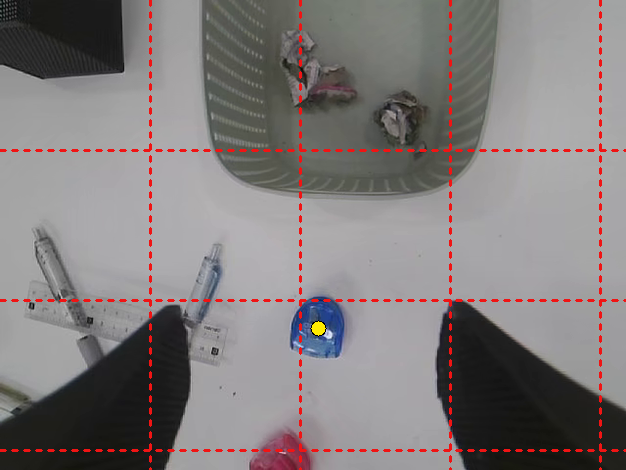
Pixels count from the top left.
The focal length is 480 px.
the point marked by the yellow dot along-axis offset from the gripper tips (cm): 17
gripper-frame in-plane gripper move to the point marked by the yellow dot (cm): right: 1 / down: 13
